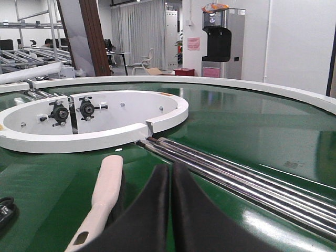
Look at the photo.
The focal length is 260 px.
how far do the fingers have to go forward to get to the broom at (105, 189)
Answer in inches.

8.2 in

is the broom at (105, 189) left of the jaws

yes

